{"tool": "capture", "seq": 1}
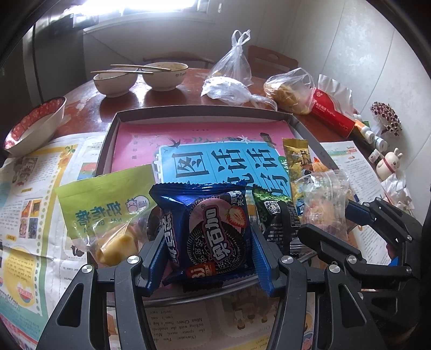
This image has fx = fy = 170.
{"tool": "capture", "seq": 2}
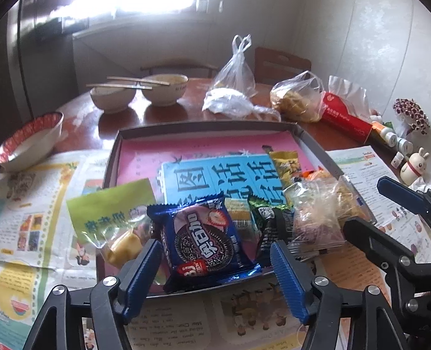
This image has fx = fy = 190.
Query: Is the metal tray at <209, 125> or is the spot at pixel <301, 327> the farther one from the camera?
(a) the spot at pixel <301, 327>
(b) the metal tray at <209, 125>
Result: b
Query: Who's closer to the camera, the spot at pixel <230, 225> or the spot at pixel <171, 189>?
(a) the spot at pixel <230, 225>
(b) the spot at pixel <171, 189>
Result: a
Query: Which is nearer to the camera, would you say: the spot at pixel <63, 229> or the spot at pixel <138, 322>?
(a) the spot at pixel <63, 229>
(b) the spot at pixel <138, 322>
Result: b
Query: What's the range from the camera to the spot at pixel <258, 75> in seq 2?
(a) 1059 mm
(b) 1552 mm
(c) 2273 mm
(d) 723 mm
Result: a
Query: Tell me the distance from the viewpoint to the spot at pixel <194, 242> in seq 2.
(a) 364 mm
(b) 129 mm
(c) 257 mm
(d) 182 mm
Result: b
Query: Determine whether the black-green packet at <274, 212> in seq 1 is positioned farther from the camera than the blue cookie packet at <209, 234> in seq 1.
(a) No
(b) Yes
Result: b
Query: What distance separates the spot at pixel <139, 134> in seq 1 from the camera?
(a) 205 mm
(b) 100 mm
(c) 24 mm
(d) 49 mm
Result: a
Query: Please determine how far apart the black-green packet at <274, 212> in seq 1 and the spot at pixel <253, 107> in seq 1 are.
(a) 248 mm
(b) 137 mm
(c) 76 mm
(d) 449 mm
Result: a
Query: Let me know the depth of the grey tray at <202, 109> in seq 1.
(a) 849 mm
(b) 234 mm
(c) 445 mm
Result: b
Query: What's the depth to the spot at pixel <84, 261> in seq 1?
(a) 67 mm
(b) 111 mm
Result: b
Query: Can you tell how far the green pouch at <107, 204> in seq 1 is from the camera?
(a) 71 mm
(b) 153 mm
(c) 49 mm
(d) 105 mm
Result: d
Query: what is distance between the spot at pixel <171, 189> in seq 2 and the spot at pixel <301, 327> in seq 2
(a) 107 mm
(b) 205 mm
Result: b
